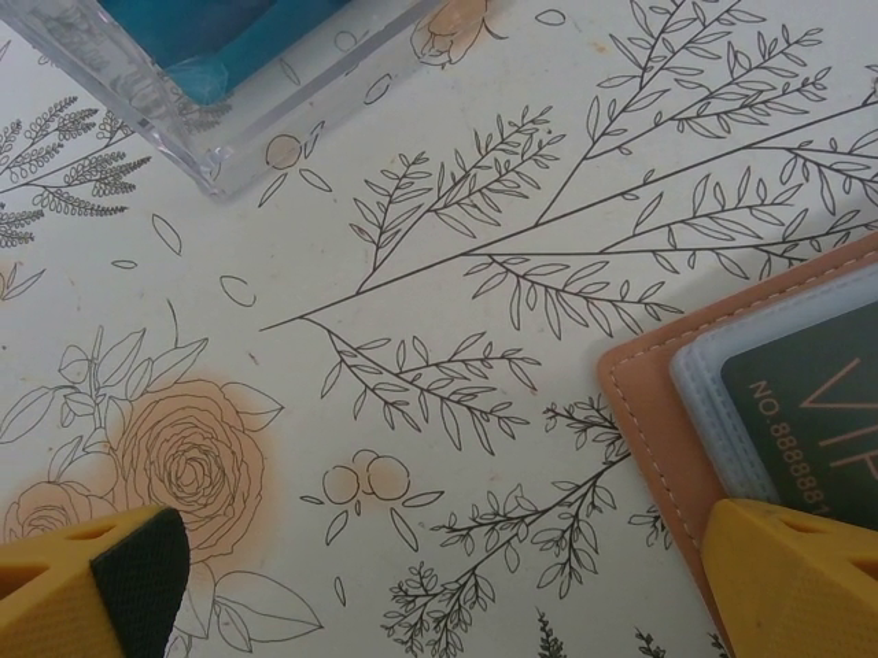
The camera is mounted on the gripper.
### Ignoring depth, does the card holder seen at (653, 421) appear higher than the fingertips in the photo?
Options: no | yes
yes

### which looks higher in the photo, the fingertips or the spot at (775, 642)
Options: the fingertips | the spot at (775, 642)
the fingertips

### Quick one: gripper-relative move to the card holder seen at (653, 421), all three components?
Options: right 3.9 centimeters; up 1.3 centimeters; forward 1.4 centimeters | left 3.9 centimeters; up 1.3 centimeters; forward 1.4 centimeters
right 3.9 centimeters; up 1.3 centimeters; forward 1.4 centimeters

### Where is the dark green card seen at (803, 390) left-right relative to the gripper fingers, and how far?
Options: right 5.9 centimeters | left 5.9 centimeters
right 5.9 centimeters

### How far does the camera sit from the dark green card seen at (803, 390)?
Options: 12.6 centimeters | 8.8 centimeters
8.8 centimeters

